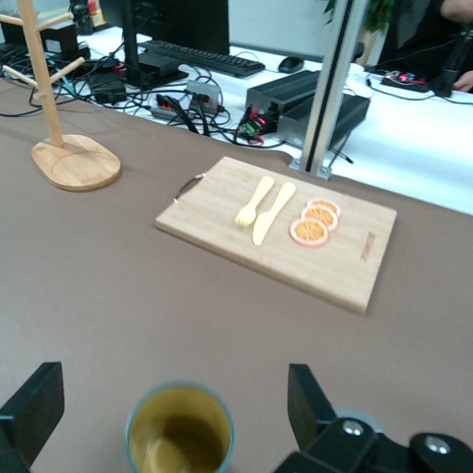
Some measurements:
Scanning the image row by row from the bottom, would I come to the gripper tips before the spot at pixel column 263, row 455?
No.
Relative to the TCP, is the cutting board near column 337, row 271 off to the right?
Yes.
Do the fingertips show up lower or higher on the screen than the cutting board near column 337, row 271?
Lower.
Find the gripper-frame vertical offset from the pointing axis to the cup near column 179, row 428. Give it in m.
0.130 down
